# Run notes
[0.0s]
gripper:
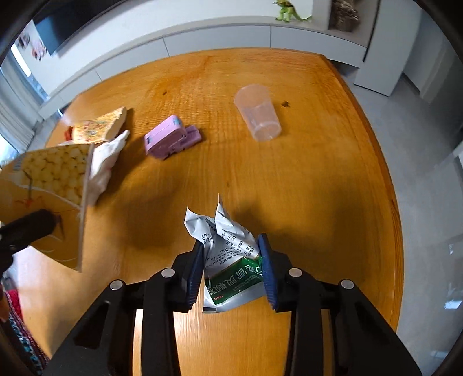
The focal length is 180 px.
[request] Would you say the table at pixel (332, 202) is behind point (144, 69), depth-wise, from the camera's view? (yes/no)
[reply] No
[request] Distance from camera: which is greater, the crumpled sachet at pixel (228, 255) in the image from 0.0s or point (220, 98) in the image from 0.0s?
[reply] Point (220, 98) in the image from 0.0s
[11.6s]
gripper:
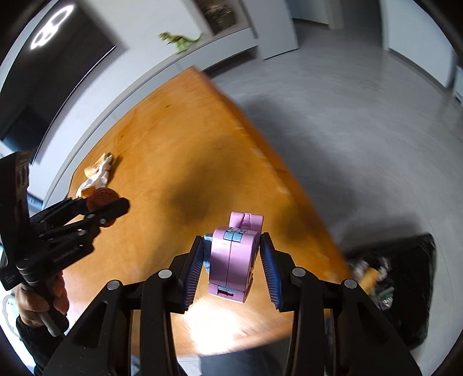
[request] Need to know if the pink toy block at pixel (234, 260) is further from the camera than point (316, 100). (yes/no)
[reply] No
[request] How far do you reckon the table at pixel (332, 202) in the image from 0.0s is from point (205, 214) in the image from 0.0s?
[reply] 4.8 inches
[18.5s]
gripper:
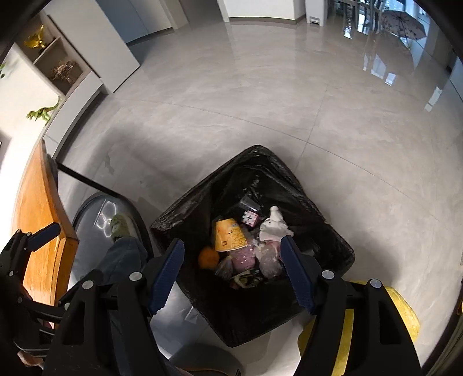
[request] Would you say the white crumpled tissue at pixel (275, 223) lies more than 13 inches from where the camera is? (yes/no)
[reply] Yes
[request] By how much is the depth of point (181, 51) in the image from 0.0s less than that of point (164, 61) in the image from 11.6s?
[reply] 8.8 inches
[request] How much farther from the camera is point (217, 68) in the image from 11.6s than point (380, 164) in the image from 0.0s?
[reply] 44.4 inches
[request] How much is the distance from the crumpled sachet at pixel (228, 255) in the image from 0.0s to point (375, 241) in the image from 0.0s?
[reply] 5.9 inches
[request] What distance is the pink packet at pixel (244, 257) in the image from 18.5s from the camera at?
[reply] 17.9 inches
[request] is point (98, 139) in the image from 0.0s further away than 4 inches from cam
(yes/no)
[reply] Yes
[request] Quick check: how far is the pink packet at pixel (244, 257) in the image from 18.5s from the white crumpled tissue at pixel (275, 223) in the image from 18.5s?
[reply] 4.8 inches
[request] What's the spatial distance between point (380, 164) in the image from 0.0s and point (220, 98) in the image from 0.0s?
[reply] 8.9 inches
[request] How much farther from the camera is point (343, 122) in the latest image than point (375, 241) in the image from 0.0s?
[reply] 16.8 inches
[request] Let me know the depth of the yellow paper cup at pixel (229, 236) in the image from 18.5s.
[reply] 17.1 inches
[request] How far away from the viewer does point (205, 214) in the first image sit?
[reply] 6.3 inches
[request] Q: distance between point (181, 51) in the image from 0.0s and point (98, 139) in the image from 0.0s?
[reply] 38.7 inches
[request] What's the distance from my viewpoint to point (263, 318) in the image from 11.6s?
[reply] 6.0 inches
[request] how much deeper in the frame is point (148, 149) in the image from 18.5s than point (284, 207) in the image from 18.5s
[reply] 12.0 inches
